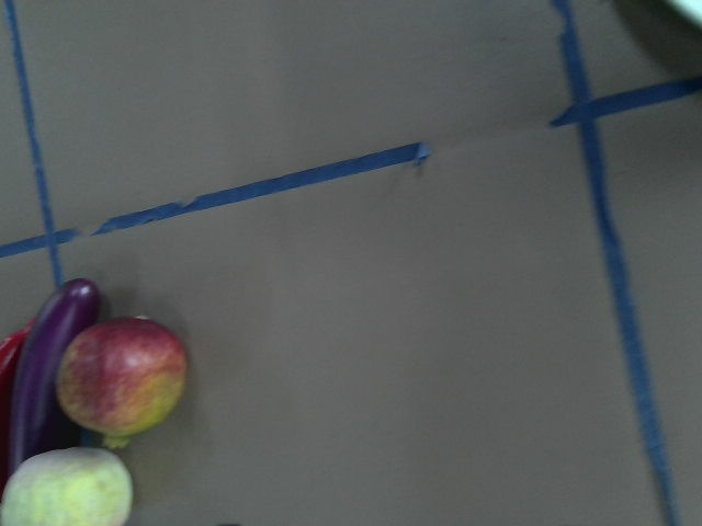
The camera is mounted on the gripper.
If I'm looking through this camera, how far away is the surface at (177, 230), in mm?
368 millimeters.

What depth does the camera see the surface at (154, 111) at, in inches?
14.6 inches.

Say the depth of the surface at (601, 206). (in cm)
27.9 centimeters.

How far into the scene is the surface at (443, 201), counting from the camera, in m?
0.306 meters.

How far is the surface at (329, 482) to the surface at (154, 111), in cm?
29.0 centimeters.

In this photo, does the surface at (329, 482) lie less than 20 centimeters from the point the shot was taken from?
No.

